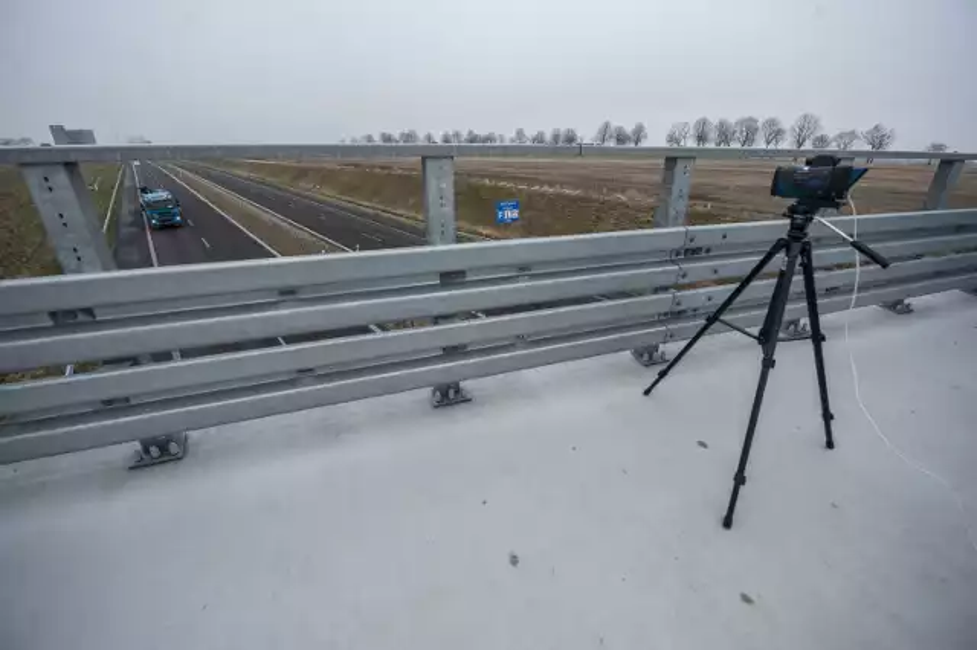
Would a 0.011 metres slot accommodate the tripod leg at (765, 370) widthwise? Write 1 for yes and 0 for no. -> 0
The camera on tripod at (794, 250), length end to end? Round it. Reply in plain English. -> Around 1.3 metres long.
